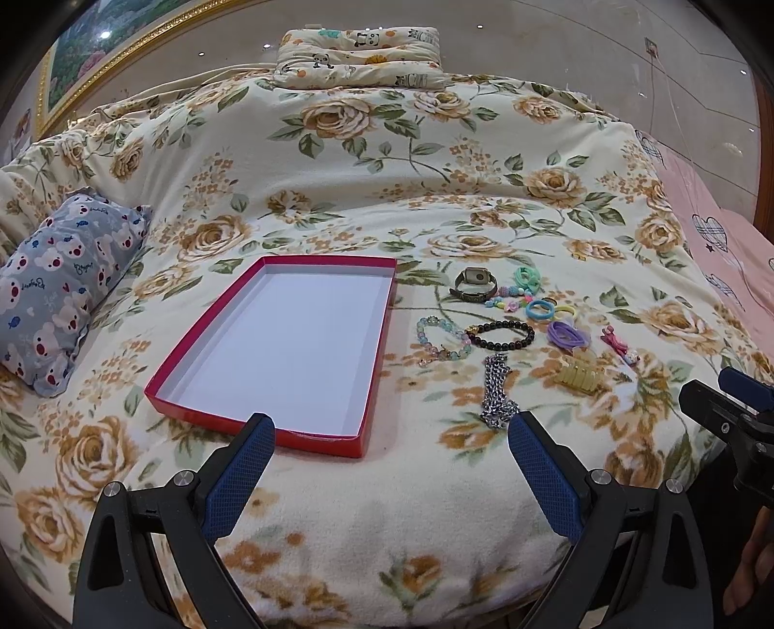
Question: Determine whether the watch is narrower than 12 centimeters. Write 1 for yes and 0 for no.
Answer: 1

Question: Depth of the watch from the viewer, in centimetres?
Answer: Its depth is about 39.7 centimeters.

